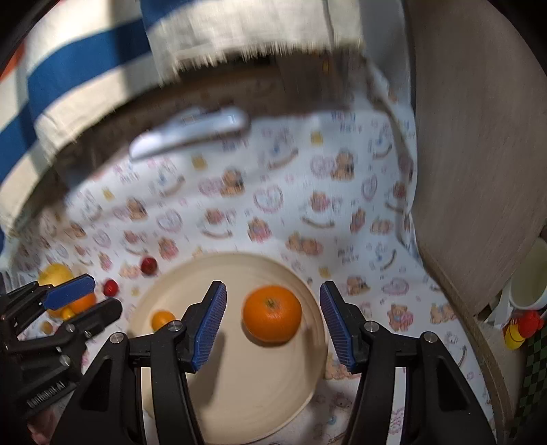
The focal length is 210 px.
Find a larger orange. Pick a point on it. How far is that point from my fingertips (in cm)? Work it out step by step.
Where the fingertips would meet: pixel (275, 288), depth ≈ 12.9 cm
Larger orange: pixel (272, 314), depth ≈ 15.1 cm
Forward = object depth - fingertip depth = 15.1 - 12.9 = 2.2 cm
Right of the fingertips ≈ -0.2 cm
Down from the fingertips ≈ 2.7 cm
Straight-line distance = √(forward² + right² + down²) = √(2.2² + (-0.2)² + 2.7²) = 3.5 cm
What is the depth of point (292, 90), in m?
0.210
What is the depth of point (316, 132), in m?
0.208
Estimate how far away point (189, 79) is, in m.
0.259
